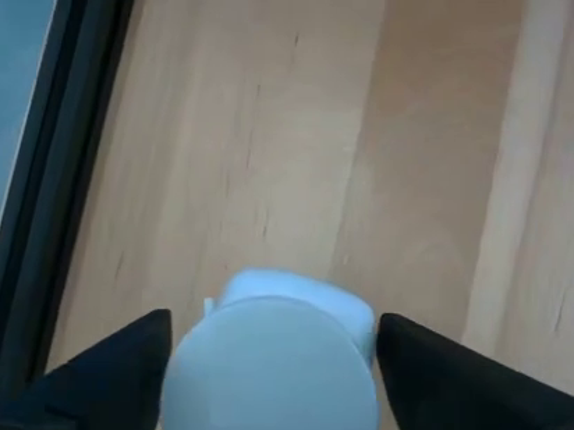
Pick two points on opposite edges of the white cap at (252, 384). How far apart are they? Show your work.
Physical size ≈ 3.7 cm
Edges: (163, 384), (374, 384)
Apparent size = 374 − 163 = 211 px
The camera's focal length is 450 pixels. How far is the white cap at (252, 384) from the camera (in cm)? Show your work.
Distance = focal length × physical size / apparent size = 450 × 3.7 / 211 = 7.9 cm
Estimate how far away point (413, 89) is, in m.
0.16
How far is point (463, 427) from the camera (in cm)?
7.2
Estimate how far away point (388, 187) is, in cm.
15.8
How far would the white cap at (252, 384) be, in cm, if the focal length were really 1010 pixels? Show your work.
Distance = focal length × physical size / apparent size = 1010 × 3.7 / 211 = 17.7 cm
